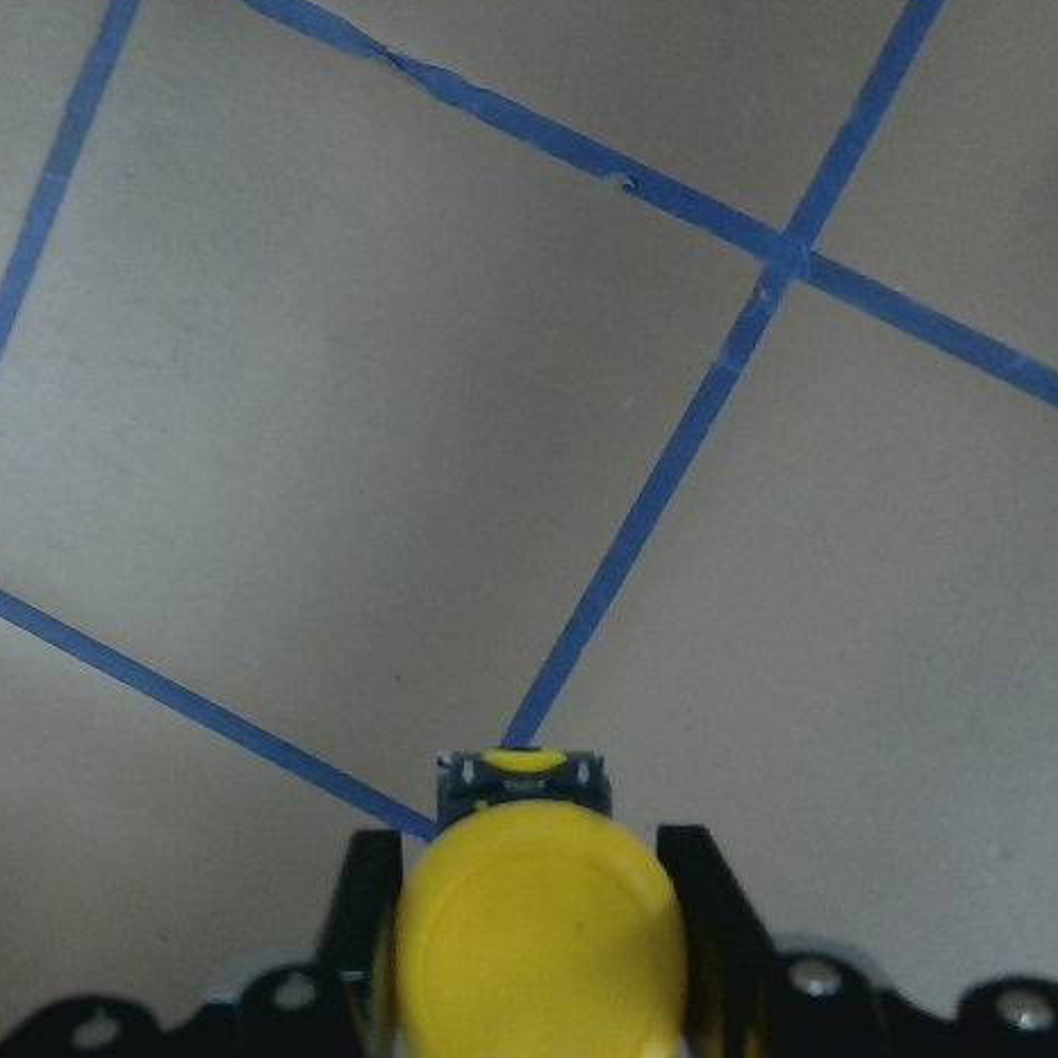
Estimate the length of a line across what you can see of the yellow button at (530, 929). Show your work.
Physical size ~ 3.8 cm
Edges: (397, 929), (683, 929)
Size in pixels = 683 - 397 = 286 px
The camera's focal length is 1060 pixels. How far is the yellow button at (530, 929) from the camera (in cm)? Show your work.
Depth = focal length * physical size / size in pixels = 1060 * 3.8 / 286 = 14.1 cm
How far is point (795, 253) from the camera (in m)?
0.346
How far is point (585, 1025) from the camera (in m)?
0.135
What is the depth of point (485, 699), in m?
0.388
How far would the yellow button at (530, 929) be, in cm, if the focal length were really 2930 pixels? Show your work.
Depth = focal length * physical size / size in pixels = 2930 * 3.8 / 286 = 38.9 cm
